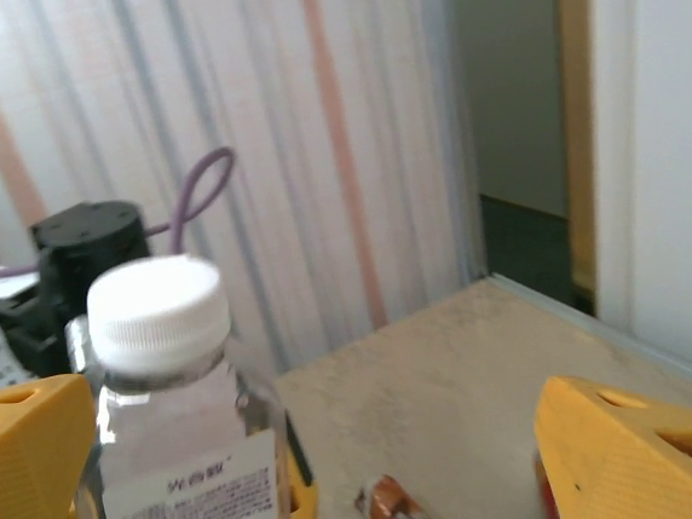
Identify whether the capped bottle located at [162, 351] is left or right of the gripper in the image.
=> Left
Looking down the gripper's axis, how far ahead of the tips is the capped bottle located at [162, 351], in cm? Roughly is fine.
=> 3cm
